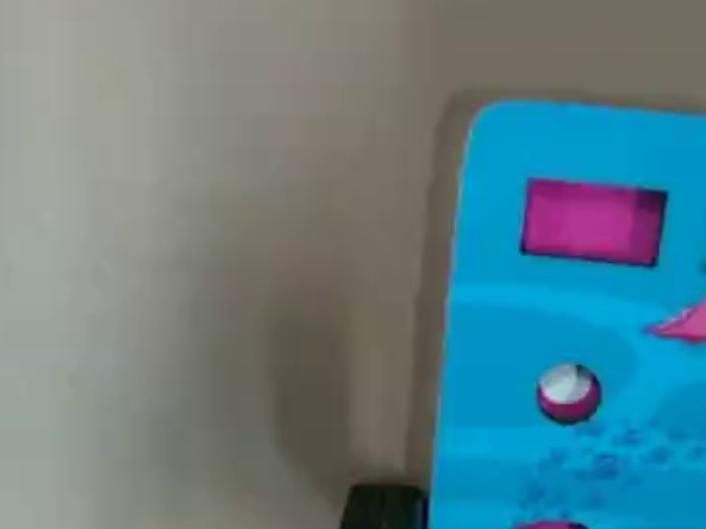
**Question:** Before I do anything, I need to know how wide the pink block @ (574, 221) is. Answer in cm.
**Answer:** The pink block @ (574, 221): about 1.3 centimeters.

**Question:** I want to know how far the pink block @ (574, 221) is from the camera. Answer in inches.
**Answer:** The pink block @ (574, 221) sits about 5.4 inches away.

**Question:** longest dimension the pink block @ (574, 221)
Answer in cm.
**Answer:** Around 2.5 centimeters, longest side.

